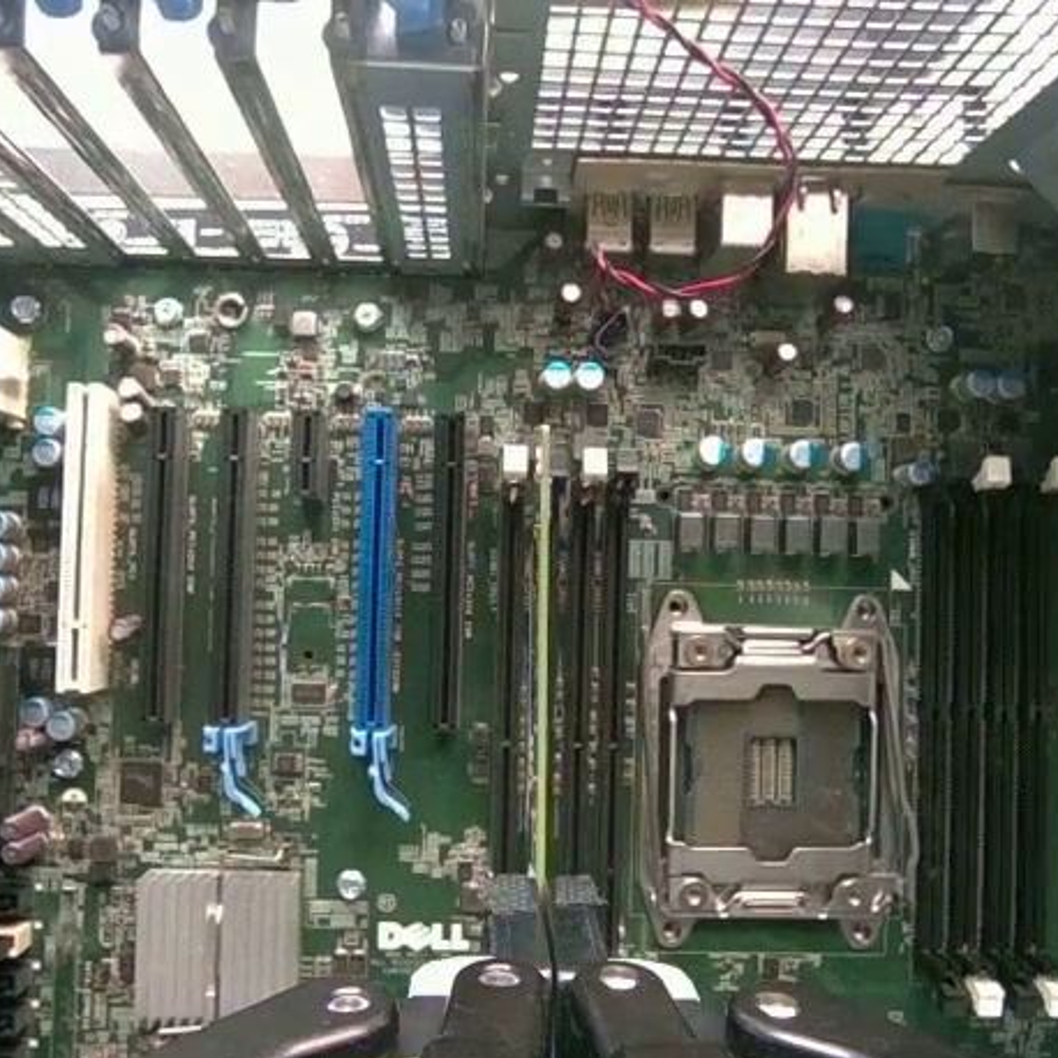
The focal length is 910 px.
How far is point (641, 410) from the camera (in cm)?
26.8
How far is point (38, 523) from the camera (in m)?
0.262
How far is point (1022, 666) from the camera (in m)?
0.267
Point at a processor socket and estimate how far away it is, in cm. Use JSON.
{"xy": [775, 761], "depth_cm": 26.4}
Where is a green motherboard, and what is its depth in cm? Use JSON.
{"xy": [289, 673], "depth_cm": 26.4}
